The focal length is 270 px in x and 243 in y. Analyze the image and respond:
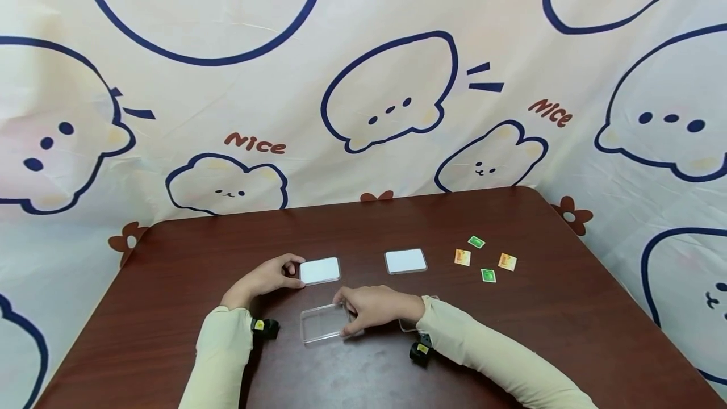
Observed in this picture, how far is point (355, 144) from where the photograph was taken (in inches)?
22.46

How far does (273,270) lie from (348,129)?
0.32 metres

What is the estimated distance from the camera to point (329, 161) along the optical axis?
1.920 feet

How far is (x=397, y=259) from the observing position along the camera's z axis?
561mm

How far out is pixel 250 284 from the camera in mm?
440

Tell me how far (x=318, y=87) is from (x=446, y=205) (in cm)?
45.2

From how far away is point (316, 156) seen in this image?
0.56 meters

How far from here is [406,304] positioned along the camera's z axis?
404 mm

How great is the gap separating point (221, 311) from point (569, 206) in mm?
780

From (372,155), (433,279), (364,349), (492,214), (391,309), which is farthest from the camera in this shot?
(492,214)

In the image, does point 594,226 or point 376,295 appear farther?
point 594,226

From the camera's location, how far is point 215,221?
2.225ft

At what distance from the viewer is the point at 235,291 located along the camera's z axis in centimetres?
43.1

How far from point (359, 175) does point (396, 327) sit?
0.36 meters

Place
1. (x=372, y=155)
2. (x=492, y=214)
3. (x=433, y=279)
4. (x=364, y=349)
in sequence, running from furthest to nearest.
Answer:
(x=492, y=214) > (x=372, y=155) > (x=433, y=279) > (x=364, y=349)

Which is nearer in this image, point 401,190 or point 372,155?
point 372,155

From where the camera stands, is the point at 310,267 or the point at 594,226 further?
the point at 594,226

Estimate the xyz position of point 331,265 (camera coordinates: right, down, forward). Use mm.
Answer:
(-80, 139, 559)

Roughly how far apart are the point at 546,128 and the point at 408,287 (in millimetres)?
485

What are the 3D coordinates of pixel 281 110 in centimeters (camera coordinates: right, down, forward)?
(-14.7, -17.5, 45.1)

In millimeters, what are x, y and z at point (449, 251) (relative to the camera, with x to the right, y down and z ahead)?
(172, 111, 586)

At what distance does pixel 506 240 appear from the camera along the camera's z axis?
605mm

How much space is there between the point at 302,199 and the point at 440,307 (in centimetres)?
43.6
